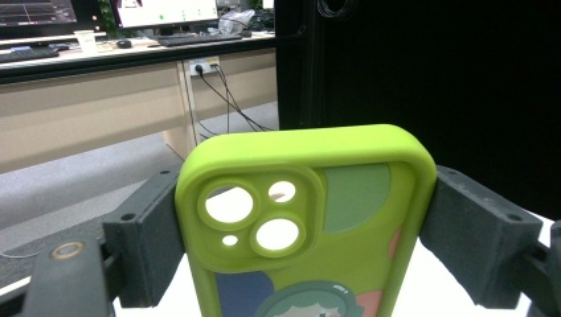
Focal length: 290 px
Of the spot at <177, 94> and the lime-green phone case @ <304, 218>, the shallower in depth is the lime-green phone case @ <304, 218>.
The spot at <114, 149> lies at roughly 2.130 m from the camera.
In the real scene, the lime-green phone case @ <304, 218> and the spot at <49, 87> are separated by 1.515 m, point to point.
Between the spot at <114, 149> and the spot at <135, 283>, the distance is 2.384 m.
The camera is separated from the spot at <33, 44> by 1.388 m.
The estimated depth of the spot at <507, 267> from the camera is 0.068 m.
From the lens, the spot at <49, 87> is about 1.200 m away.
